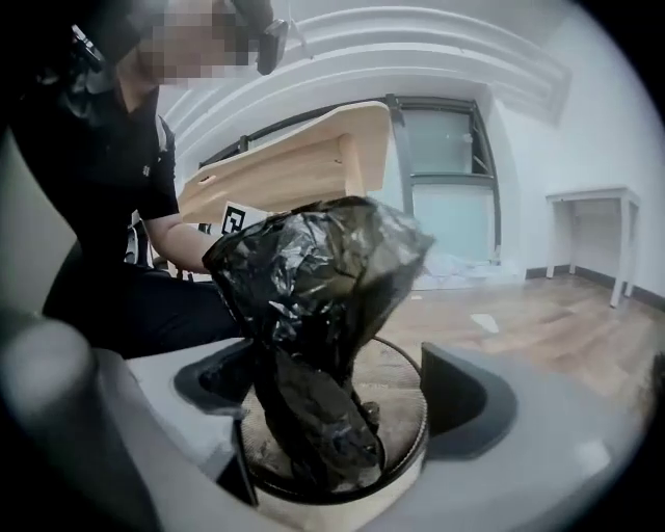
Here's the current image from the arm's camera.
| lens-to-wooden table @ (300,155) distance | 436 mm |
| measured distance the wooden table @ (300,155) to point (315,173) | 198 mm |
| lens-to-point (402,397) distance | 337 mm |
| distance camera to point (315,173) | 625 mm |
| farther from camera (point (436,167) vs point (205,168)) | point (436,167) |
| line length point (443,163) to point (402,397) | 1919 mm |
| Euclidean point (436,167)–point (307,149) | 1544 mm |
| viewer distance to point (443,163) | 1240 mm |
